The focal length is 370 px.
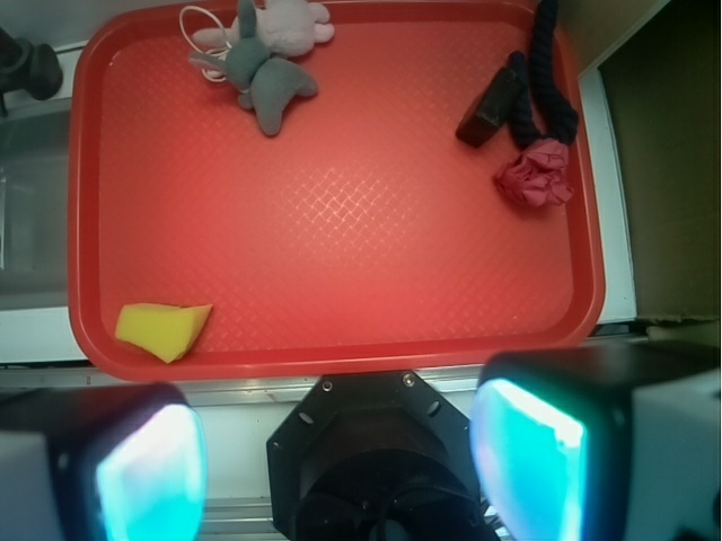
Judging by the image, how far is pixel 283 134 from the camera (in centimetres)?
30.2

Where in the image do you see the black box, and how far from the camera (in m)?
(491, 107), 0.267 m

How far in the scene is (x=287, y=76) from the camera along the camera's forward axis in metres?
0.278

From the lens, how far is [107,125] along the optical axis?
0.302 m

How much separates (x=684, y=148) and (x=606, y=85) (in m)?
0.104

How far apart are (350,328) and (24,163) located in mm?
320

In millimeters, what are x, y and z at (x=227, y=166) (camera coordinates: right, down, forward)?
(-94, -89, 300)

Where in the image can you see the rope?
(548, 78)

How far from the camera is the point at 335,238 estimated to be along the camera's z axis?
29.7 centimetres

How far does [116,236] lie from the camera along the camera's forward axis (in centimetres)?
29.6

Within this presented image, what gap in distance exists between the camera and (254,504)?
28.7 centimetres

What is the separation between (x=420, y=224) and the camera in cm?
29.9

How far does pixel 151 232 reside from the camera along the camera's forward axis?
0.296 m

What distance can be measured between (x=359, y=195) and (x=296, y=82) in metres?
0.100

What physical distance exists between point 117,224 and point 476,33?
0.344m

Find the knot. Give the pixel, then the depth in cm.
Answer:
[535,177], 27.0 cm

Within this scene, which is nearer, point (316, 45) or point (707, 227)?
point (707, 227)

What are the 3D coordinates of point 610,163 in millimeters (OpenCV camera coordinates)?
(234, -98, 309)
